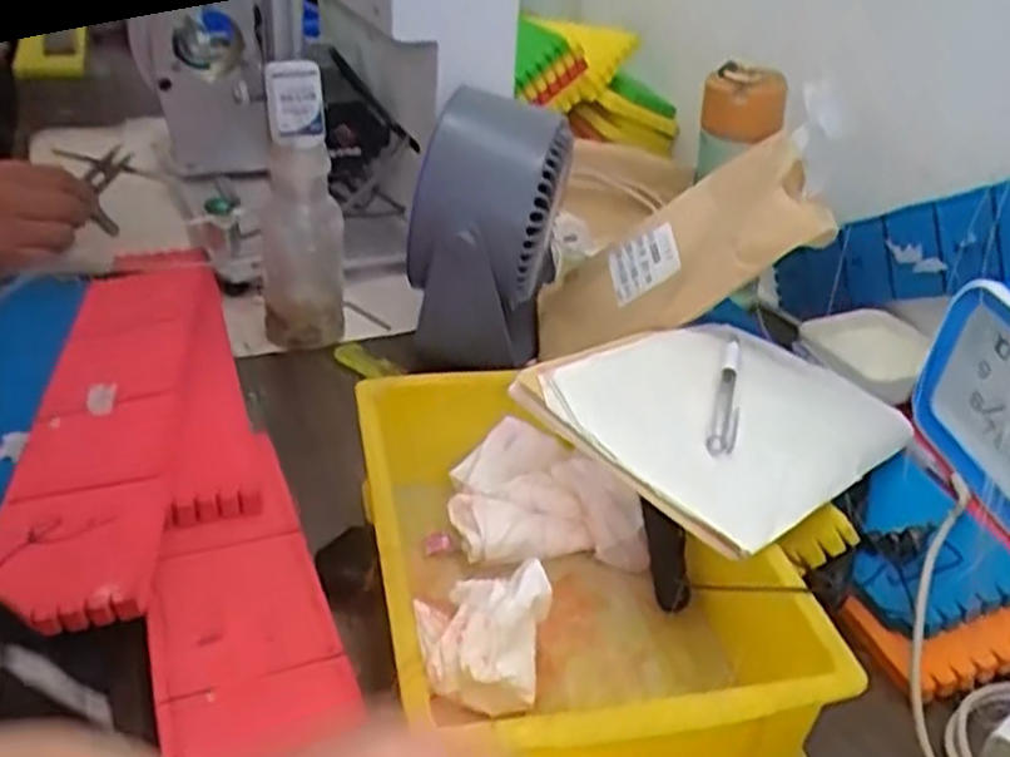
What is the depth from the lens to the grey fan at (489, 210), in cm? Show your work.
Edge pixels: (504, 96), (458, 368)
Real span parallel to the image plane ≈ 19.2 cm
Apparent span = √((504 − 458)² + (368 − 96)²) = 276 px
Focal length ≈ 950 px
Distance from the camera = focal length × real span ÷ apparent span = 950 × 19.2 ÷ 276 = 66.1 cm
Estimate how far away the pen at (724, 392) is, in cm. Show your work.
Edge pixels: (735, 337), (718, 456)
Real span parallel to the image plane ≈ 6.6 cm
Apparent span = √((735 − 718)² + (456 − 337)²) = 120 px
Distance from the camera = focal length × real span ÷ apparent span = 950 × 6.6 ÷ 120 = 52.2 cm
